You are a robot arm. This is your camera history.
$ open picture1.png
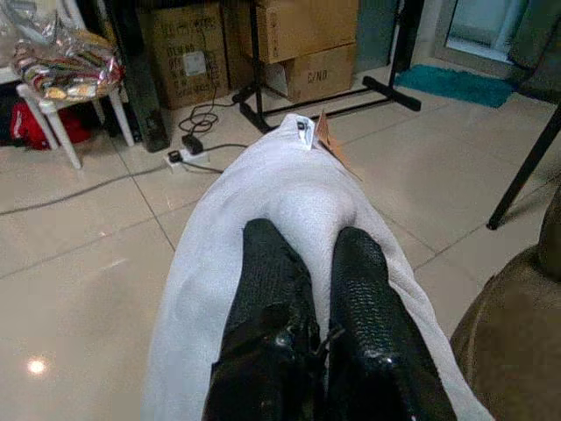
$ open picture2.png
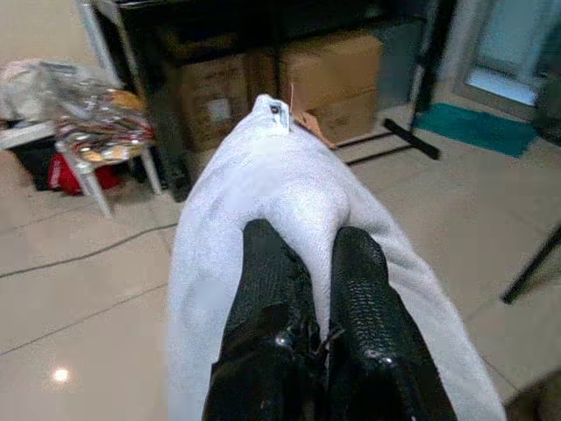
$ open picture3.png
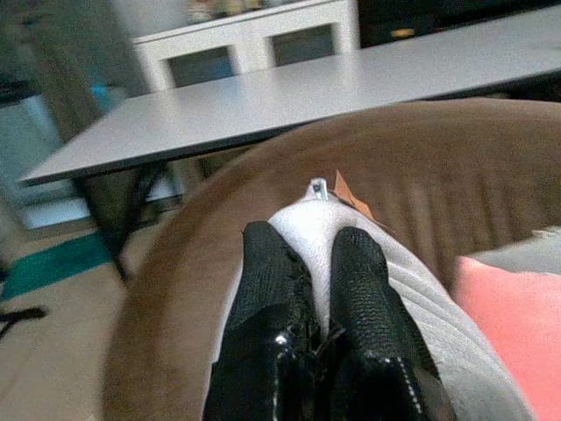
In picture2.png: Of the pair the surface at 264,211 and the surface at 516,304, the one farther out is the surface at 516,304.
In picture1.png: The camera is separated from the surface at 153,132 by 1265 millimetres.
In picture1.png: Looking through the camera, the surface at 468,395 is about 84 millimetres away.
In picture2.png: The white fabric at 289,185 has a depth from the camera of 91 millimetres.
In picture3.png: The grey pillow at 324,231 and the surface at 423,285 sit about 53 millimetres from each other.
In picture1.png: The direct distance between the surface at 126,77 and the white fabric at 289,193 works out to 1247 millimetres.
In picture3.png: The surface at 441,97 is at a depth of 623 millimetres.
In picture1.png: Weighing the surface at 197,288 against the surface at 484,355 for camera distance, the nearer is the surface at 197,288.
